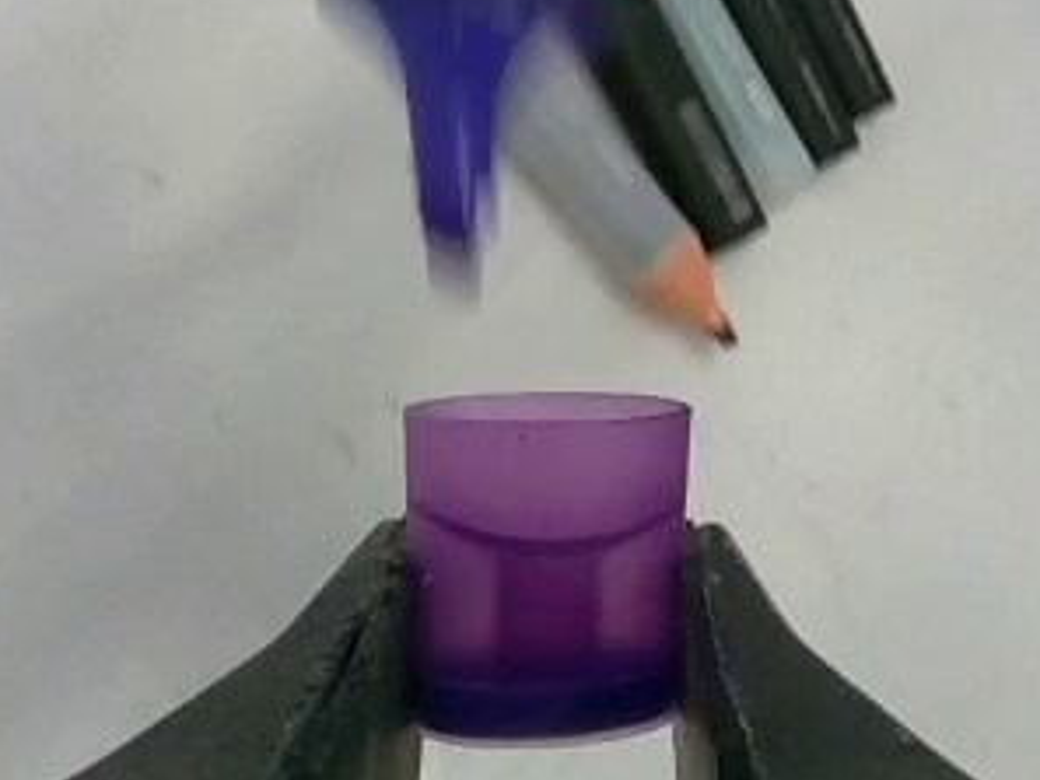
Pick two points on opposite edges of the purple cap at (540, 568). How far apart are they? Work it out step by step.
Actual size ~ 2.6 cm
Opposite edges: (407, 568), (684, 568)
Size in pixels = 684 - 407 = 277 px
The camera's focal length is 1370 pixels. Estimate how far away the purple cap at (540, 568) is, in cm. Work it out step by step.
Depth = focal length * actual size / size in pixels = 1370 * 2.6 / 277 = 12.9 cm
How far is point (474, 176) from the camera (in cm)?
12.9
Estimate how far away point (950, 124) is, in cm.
44.7
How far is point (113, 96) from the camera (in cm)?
27.5
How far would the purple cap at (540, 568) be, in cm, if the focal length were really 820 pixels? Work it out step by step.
Depth = focal length * actual size / size in pixels = 820 * 2.6 / 277 = 7.7 cm
